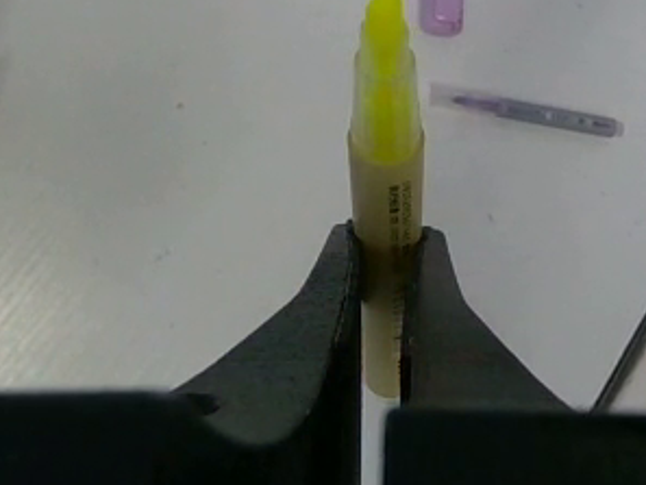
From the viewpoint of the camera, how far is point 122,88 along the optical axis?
44.4 cm

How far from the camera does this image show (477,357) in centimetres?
9.1

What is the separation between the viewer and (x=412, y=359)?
92mm

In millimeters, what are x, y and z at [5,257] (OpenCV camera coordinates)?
(-150, 6, 429)

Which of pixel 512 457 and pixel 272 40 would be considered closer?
pixel 512 457

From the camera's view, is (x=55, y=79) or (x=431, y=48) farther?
(x=431, y=48)

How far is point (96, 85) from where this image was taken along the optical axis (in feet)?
1.450

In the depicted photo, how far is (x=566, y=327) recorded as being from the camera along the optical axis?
47.9 cm

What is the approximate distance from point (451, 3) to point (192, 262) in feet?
0.658

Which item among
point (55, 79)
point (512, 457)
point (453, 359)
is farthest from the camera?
point (55, 79)

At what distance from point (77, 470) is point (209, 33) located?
438mm

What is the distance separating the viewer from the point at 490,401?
0.079 m

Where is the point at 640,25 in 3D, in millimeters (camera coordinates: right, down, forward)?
(199, -135, 504)

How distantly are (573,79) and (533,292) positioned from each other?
0.130 m

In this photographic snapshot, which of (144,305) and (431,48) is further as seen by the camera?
(431,48)

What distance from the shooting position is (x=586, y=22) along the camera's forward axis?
497 millimetres

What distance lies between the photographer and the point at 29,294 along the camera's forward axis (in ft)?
1.411

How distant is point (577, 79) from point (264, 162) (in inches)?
7.66

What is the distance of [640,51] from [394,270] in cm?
43.9

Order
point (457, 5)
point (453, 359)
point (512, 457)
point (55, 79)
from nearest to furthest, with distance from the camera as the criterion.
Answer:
point (512, 457) < point (453, 359) < point (55, 79) < point (457, 5)

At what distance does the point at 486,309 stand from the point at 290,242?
0.377 ft

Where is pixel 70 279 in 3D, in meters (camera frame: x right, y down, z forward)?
(-0.121, 0.017, 0.434)

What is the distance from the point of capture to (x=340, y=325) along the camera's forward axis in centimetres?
10.3
